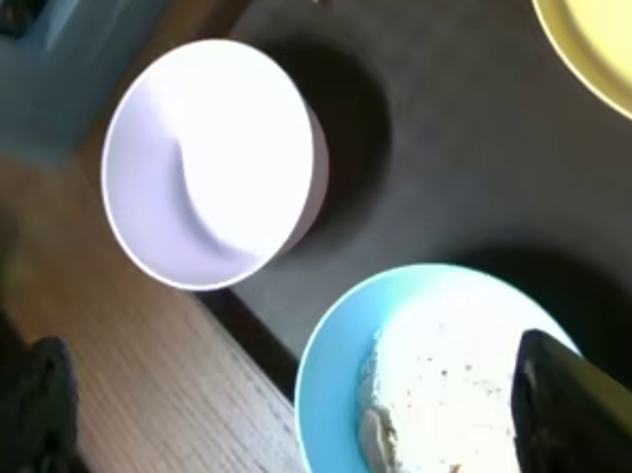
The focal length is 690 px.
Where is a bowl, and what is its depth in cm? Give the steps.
Pixel: (213, 151)
Edges: (113, 225), (304, 103)
Size in the image = sqrt((304 - 113)^2 + (225 - 103)^2) = 227 px
Physical size: about 11.5 cm
Distance from the camera = focal length * physical size / size in the image = 690 * 11.5 / 227 = 35.0 cm
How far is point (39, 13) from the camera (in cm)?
37.0
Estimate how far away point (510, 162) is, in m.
0.31
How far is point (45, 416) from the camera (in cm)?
8.7
